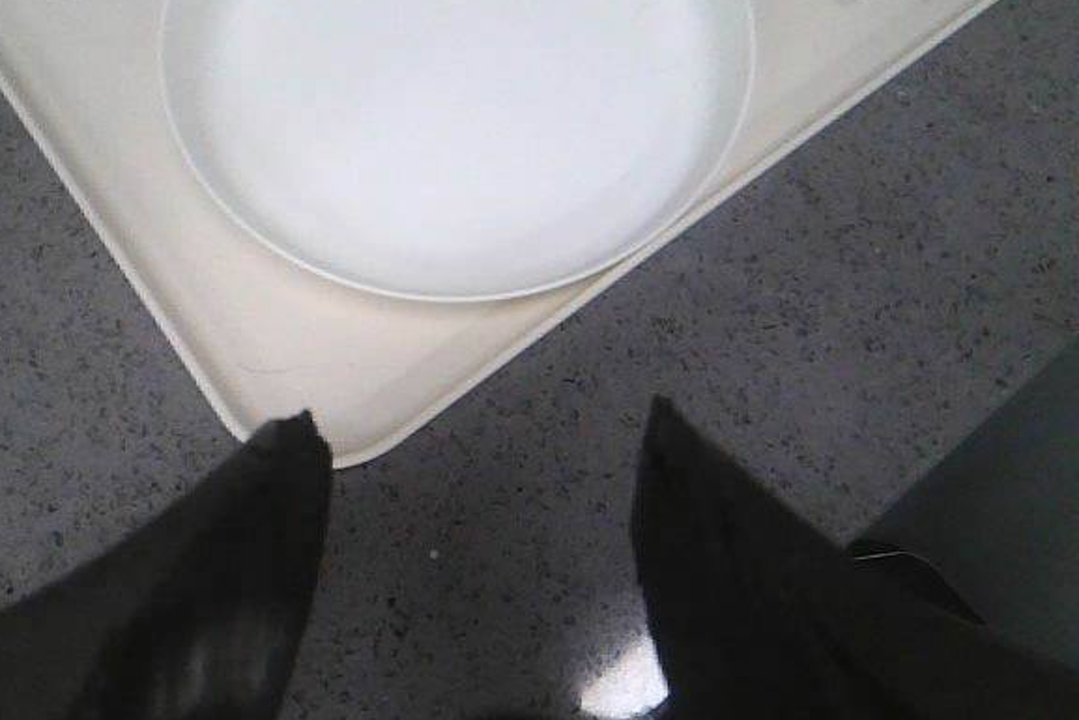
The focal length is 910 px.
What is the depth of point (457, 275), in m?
0.277
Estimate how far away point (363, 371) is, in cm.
27.0
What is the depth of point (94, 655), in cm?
6.7
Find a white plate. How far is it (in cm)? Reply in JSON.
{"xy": [453, 83], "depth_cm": 30.5}
